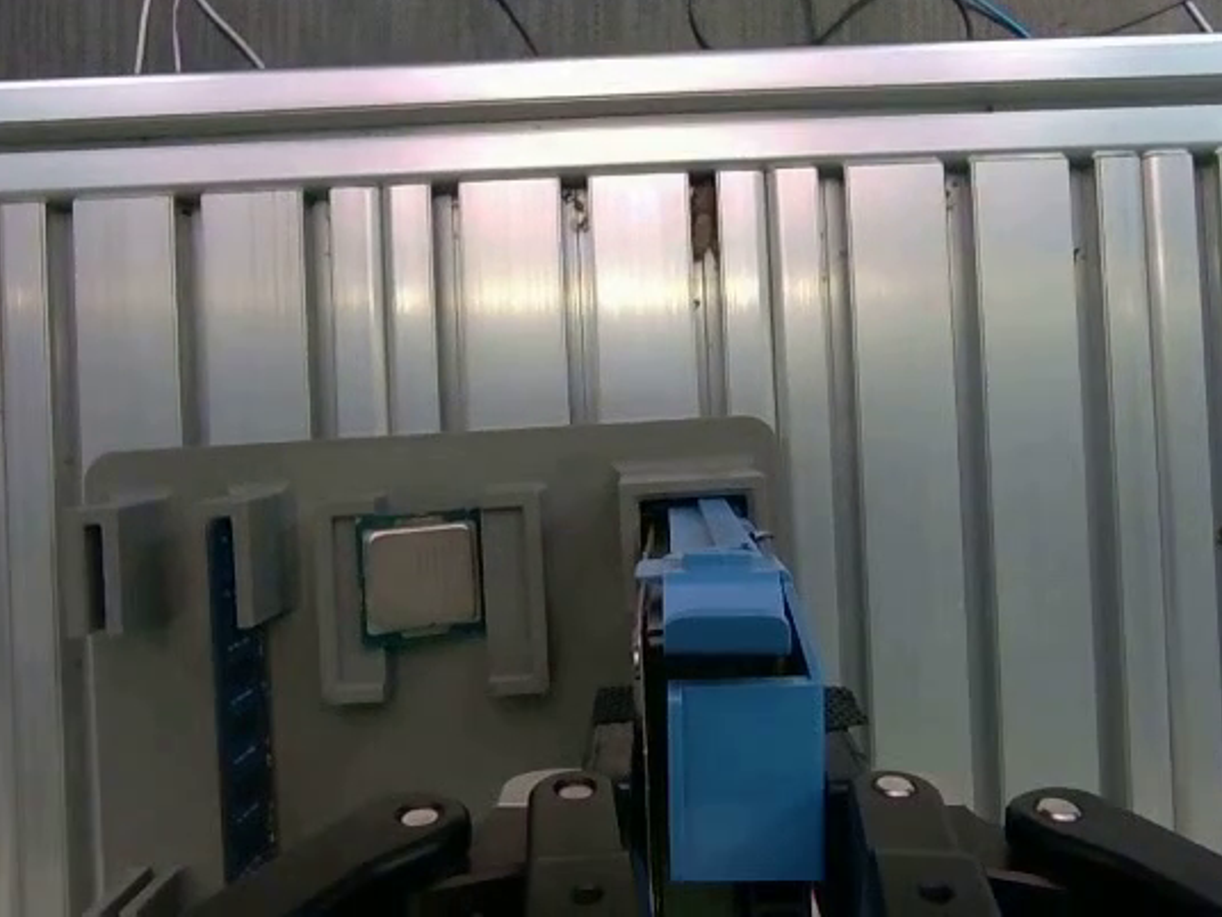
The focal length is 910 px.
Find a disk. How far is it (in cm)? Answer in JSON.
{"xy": [726, 575], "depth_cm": 13.6}
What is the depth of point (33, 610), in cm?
27.5
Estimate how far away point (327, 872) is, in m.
0.095
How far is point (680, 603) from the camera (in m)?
0.129
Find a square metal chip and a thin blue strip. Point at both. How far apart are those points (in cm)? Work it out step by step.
Square metal chip: pixel (422, 580), depth ≈ 25.9 cm
Thin blue strip: pixel (226, 701), depth ≈ 24.4 cm
Gap in the image plane ≈ 5.8 cm
Depth gap = 25.9 − 24.4 = 1.5 cm
Total distance = √(gap in the image plane² + depth gap²) = √(5.8² + 1.5²) = 6.0 cm
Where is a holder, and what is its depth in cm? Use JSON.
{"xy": [573, 461], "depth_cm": 26.9}
